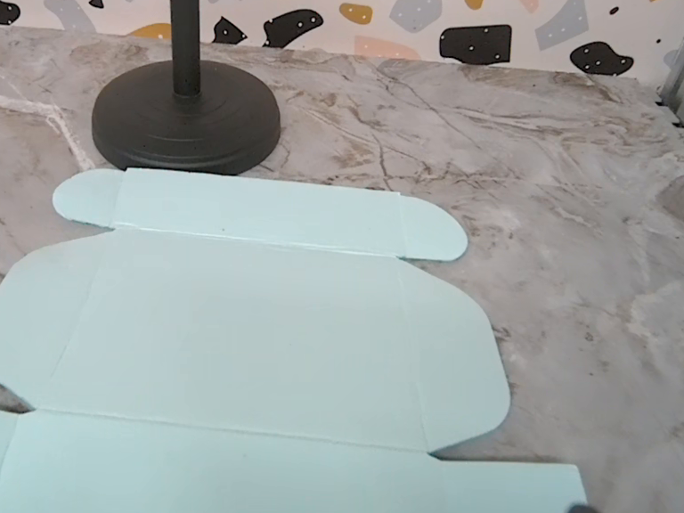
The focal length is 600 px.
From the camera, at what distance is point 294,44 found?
480 millimetres

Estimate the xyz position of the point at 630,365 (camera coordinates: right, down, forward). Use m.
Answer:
(0.118, 0.041, 0.276)

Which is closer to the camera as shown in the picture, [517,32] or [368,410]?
[368,410]

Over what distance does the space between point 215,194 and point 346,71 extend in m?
0.176

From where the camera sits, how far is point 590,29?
0.484m

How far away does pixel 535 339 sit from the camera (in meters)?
0.277

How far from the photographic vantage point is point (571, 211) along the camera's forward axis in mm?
348

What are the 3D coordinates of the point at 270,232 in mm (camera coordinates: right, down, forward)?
(-37, -12, 296)

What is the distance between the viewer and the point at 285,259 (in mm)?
285

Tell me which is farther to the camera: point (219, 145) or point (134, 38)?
point (134, 38)

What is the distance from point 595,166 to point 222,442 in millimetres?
282

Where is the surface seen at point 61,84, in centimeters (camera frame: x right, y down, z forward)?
(-19.0, -10.9, 37.5)

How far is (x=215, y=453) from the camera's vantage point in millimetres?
212

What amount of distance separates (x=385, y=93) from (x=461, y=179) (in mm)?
97

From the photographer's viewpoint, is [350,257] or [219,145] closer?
[350,257]

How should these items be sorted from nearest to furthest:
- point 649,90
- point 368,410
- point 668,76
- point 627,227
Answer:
point 368,410, point 627,227, point 649,90, point 668,76

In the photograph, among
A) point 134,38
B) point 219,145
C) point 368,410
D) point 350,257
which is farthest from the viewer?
point 134,38

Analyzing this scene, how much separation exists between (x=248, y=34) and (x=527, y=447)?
0.361 m

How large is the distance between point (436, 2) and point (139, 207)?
0.964ft

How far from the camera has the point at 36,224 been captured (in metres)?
0.280

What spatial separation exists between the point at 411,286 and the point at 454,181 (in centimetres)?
9.2

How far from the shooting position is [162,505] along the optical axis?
0.650 feet

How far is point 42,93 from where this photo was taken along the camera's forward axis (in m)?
0.363
